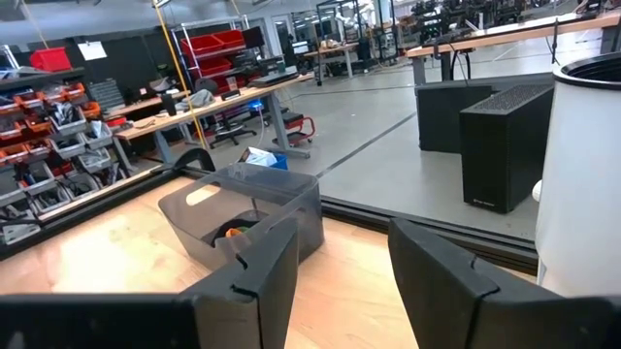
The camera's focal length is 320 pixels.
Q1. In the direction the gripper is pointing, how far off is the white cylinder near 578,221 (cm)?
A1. 1.8 cm.

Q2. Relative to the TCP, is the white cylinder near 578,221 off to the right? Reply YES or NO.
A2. YES.

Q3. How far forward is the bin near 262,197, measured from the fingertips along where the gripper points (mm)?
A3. 343 mm.

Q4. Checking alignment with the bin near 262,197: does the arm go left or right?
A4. Left.

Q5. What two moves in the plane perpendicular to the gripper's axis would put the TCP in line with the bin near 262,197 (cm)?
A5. Left by 8.8 cm, then down by 14.2 cm.

